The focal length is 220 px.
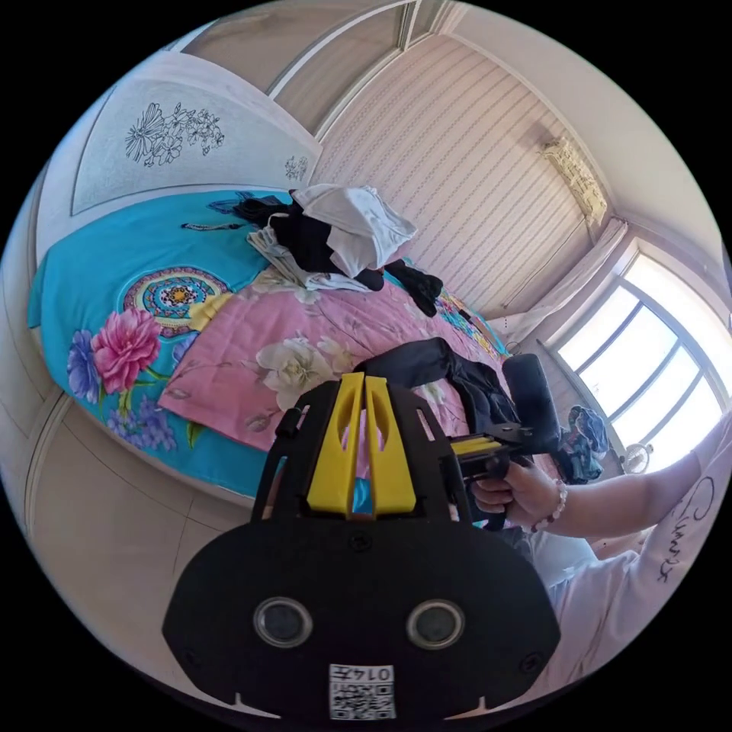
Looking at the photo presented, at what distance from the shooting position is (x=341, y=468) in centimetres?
7.0

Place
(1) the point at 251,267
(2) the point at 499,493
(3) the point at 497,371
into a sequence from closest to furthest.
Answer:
(2) the point at 499,493
(1) the point at 251,267
(3) the point at 497,371

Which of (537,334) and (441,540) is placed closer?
(441,540)

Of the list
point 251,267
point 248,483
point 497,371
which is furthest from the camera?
point 497,371

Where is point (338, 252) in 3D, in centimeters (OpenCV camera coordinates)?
(-6.2, -24.2, 38.9)

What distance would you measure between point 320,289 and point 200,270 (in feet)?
0.964

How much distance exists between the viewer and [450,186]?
1.419 m

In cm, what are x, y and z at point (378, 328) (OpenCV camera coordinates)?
(2.2, -11.4, 53.6)

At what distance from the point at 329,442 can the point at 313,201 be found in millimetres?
517

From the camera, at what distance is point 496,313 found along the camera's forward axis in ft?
7.389

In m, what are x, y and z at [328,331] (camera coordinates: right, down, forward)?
(-0.079, -0.079, 0.396)

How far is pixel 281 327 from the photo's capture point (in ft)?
1.075

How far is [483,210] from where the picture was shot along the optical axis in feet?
5.013

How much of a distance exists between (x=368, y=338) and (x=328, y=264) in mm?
185

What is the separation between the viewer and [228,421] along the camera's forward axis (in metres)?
0.212

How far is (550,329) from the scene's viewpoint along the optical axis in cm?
191.3

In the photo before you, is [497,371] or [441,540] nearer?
[441,540]

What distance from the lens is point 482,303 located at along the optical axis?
2187mm

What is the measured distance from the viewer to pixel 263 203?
0.564 m

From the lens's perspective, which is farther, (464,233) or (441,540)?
(464,233)

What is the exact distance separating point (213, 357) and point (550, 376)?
2.659 m

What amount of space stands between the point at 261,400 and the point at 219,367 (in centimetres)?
7.2

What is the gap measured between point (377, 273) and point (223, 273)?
0.441m
